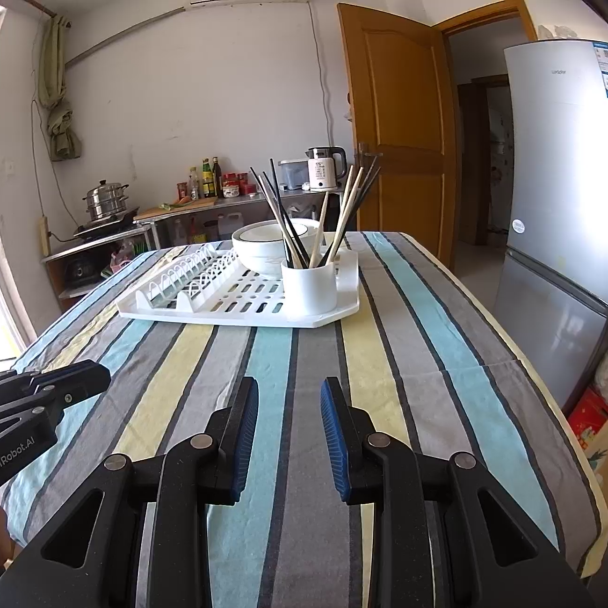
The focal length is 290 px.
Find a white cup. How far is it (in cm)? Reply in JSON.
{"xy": [311, 294], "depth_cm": 34.1}
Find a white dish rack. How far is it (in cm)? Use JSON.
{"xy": [212, 292], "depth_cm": 44.5}
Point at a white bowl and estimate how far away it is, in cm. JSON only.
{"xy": [259, 243], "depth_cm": 41.2}
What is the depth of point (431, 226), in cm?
169.5
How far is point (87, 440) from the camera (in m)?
0.21
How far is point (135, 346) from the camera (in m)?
0.34
